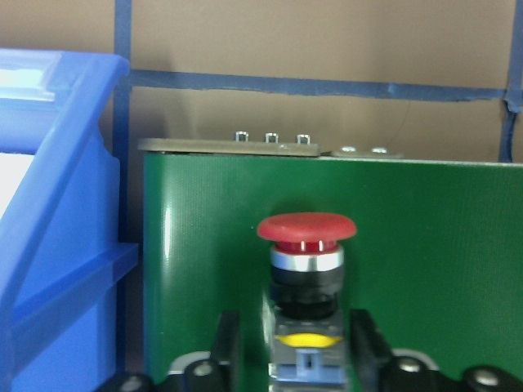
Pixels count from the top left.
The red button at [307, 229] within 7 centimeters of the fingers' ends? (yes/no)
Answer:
Yes
